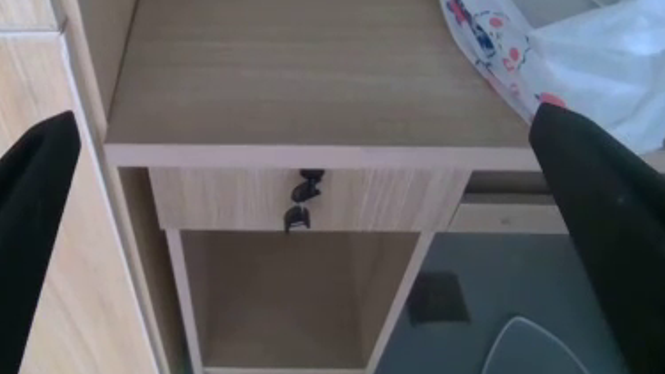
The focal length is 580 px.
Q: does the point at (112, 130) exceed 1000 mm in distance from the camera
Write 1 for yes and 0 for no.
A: 0
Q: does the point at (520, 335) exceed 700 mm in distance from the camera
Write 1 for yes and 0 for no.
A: 1
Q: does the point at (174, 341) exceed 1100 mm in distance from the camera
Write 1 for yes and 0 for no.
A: 0
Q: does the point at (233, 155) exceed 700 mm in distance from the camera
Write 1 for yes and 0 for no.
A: 0
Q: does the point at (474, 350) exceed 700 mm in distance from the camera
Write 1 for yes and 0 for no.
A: 1
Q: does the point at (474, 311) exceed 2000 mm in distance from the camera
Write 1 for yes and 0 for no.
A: 0
